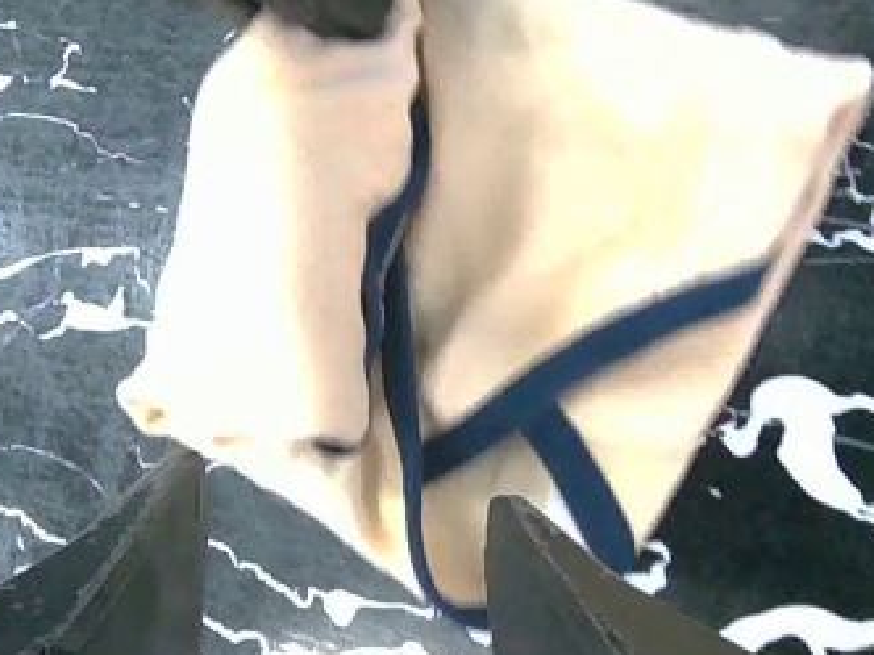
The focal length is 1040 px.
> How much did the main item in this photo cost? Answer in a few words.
Can't tell from the photo
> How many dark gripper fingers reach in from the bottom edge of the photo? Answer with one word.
Two
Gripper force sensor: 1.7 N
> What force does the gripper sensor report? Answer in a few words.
1.7 N
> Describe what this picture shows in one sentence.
A pale cream piece of fabric with dark navy trim is seen over a black surface with white marble-like veins, with dark gripper parts at the edge of the view.
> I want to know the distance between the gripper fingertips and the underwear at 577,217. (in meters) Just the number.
0.070
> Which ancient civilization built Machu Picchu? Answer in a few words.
The Inca
